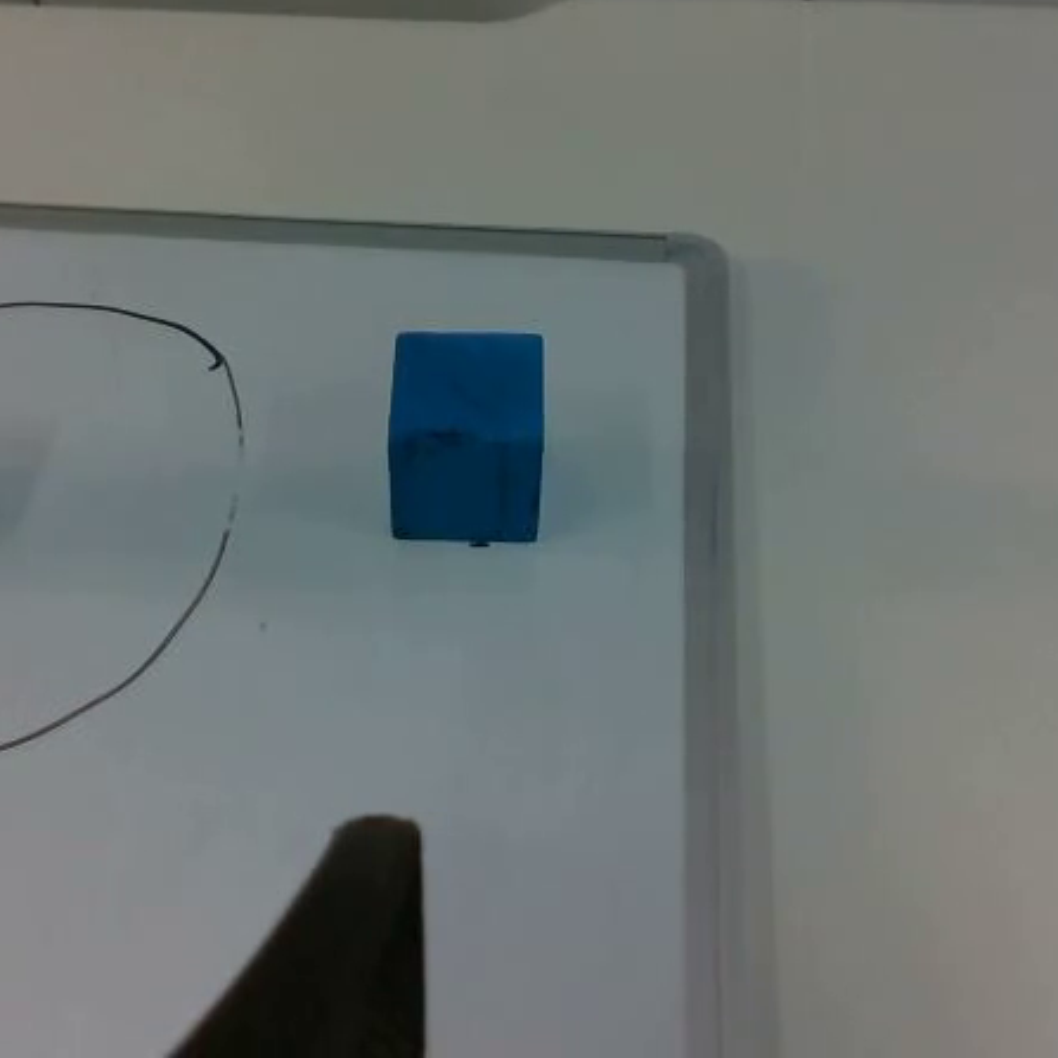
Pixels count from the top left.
**Question:** Verify: width of the blue cube > 0.8 inches?
**Answer:** Yes

**Question:** Along the viewing direction, how far away is the blue cube? (in inches)
**Answer:** 17.6

**Question:** Tell me the actual length of the blue cube. (in inches)
**Answer:** 2.7

